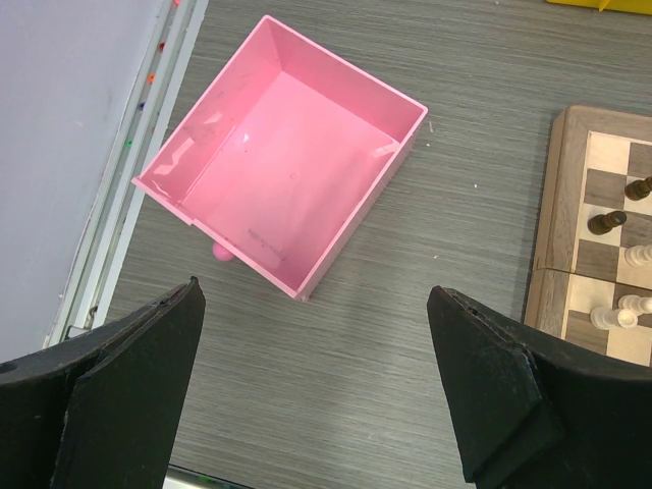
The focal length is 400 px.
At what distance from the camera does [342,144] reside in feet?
1.176

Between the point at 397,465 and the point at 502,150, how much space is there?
0.916 feet

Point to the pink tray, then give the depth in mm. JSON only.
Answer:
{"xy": [296, 153], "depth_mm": 360}

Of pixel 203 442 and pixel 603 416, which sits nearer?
pixel 603 416

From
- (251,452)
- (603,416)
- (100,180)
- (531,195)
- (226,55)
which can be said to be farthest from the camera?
(100,180)

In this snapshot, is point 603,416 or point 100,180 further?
point 100,180

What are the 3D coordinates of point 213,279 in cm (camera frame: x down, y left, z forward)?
(2.9, 9.9, 34.9)

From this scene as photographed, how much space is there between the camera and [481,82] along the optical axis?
1.198ft

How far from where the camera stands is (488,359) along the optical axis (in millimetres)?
99

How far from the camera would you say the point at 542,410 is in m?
0.075

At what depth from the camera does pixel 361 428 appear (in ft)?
1.050

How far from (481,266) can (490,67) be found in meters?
0.186

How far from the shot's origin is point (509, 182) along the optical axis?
1.137 feet

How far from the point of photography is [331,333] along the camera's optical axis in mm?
334

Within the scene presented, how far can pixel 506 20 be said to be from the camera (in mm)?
375

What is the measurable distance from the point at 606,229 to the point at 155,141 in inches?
15.72

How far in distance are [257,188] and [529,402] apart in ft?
1.007

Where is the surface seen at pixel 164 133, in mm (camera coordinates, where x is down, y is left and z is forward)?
(-108, 156, 381)
